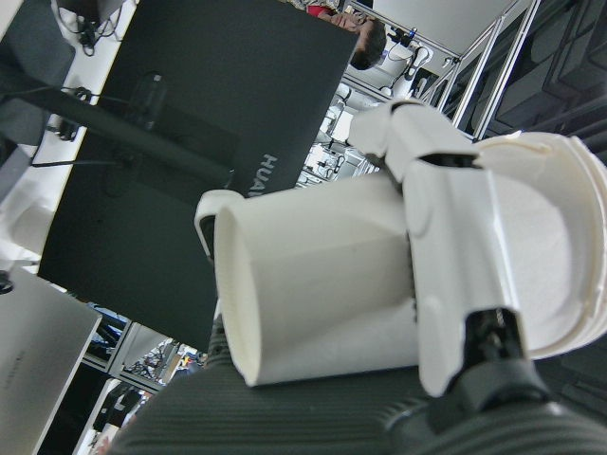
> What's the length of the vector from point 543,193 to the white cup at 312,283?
7.2 centimetres
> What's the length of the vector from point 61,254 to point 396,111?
68.9 centimetres
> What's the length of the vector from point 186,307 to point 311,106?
35.1 centimetres
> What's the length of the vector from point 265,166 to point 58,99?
27.5 centimetres
